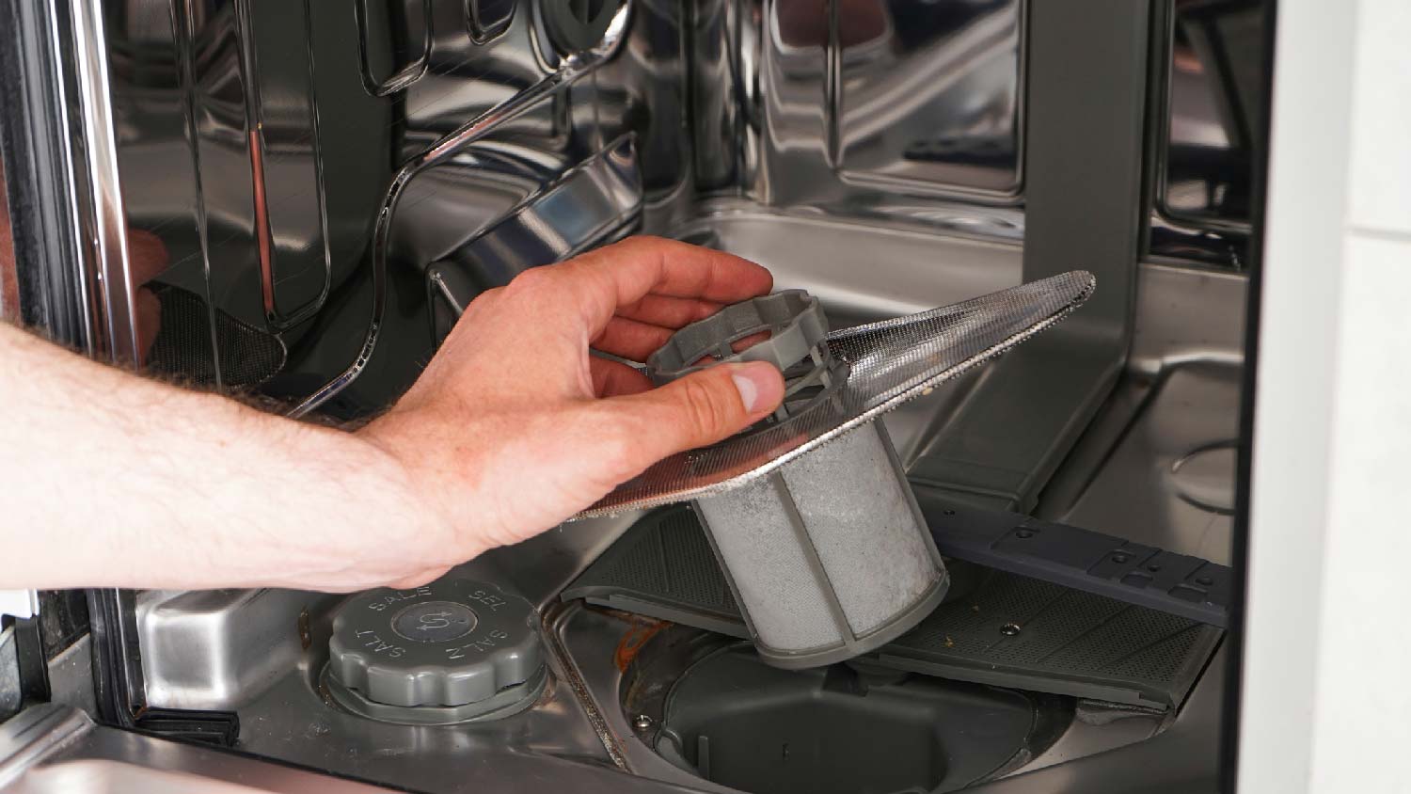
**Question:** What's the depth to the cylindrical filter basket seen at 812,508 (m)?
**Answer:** 0.795m.

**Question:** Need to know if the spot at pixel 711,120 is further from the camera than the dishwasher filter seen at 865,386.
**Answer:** Yes.

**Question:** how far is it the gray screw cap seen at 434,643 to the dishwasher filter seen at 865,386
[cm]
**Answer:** 18.6cm.

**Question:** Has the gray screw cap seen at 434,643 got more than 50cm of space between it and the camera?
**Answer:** Yes.

